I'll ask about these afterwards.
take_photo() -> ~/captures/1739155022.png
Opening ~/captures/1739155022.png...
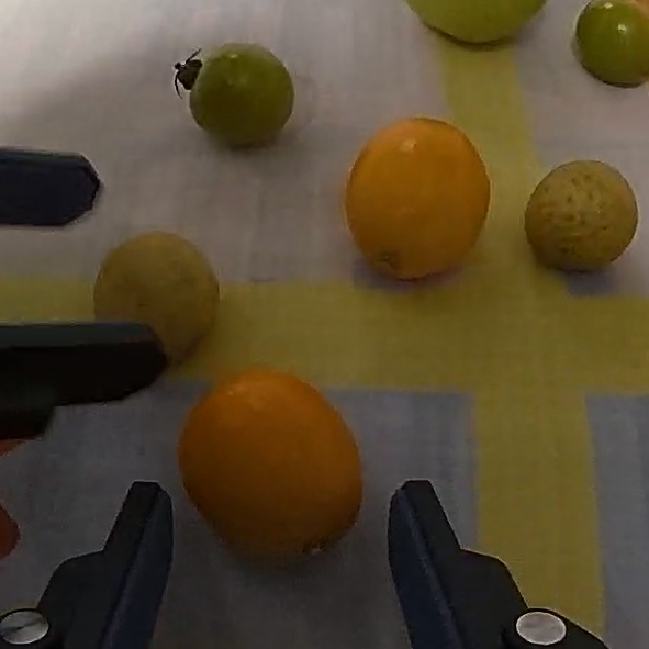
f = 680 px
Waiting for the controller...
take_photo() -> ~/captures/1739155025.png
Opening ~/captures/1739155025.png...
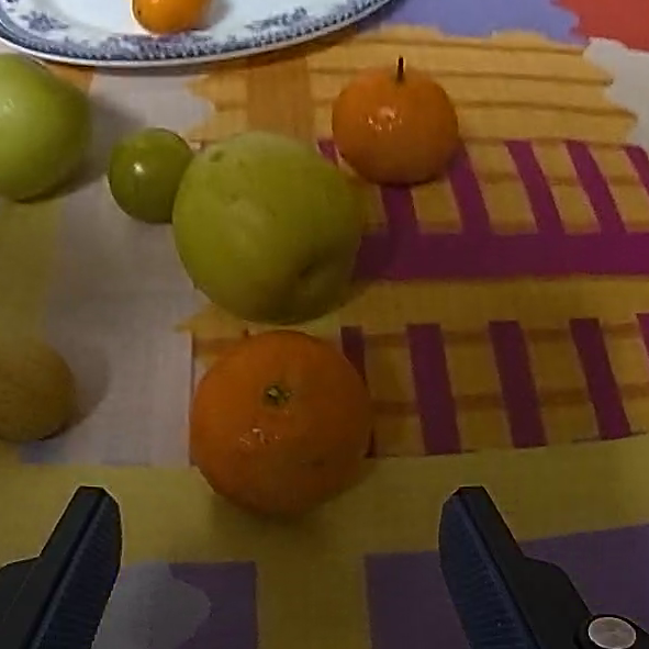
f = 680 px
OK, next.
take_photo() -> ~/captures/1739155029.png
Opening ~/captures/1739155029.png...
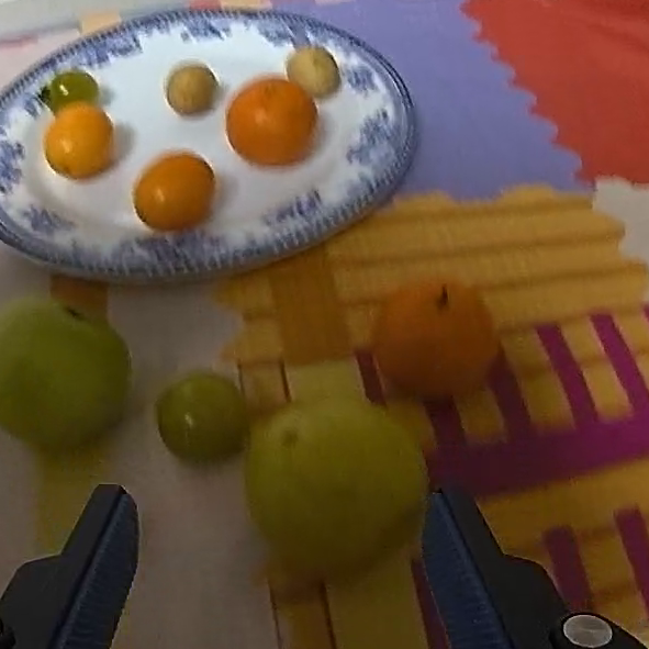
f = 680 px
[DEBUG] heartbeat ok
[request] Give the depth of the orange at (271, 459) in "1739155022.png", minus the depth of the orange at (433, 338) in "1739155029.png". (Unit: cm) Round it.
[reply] -10
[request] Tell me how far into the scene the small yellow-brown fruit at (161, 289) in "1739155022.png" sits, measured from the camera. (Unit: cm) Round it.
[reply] 14
